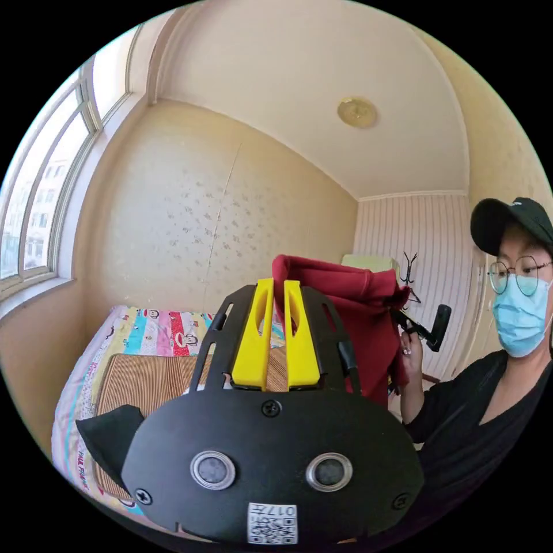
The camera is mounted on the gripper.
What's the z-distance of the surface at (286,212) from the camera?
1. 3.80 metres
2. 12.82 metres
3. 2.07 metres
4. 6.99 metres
3
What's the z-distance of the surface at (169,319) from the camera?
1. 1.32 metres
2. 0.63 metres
1
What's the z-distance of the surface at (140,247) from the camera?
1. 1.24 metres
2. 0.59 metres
1
